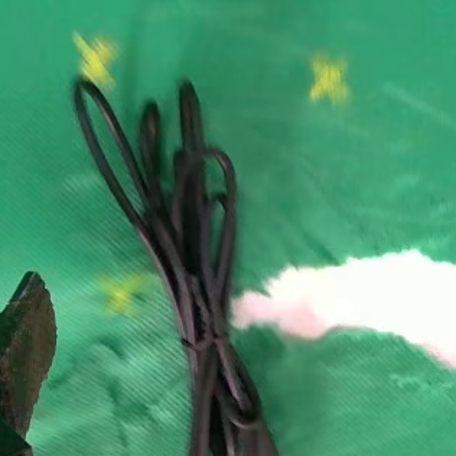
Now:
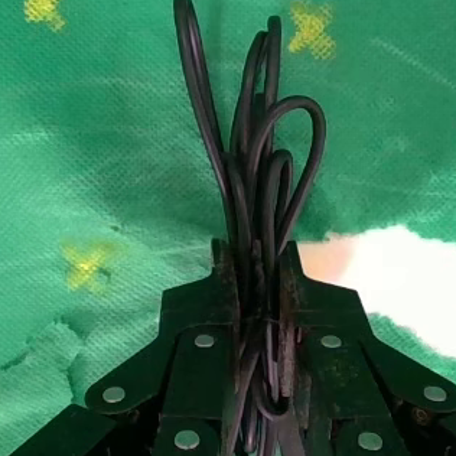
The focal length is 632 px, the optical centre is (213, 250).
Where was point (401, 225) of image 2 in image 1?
[415, 250]
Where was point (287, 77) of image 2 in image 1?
[309, 121]
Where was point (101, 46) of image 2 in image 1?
[144, 99]
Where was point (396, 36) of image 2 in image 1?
[403, 84]
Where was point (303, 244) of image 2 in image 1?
[326, 270]
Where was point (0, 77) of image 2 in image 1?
[55, 128]
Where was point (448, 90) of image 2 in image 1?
[451, 129]
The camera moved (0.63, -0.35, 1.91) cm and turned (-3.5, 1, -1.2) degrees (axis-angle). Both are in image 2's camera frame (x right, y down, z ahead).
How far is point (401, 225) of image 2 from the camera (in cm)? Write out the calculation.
Same point in image 1: (415, 250)
Lens distortion: small
Without the rotation = (415, 250) rotated by (3.5, -1, 1.2) degrees = (404, 216)
Parallax in y = 216 - 225 = -9 px, too small to triangulate
Depth ≈ 17.1 cm
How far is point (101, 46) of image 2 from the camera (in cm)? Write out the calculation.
Same point in image 1: (144, 99)
Lens distortion: small
Without the rotation = (144, 99) rotated by (3.5, -1, 1.2) degrees = (135, 56)
Parallax in x = 135 - 101 = 34 px
Pixels from centre = 135 - 213 = -78 px
Depth = (focal length × move right - pixels from centre × move ahead) / parallax = (632 × 0.63 - (-78) × 1.91) / 34 = (398.16 - (-148.98)) / 34 = 547.14 / 34 = 16.1 cm
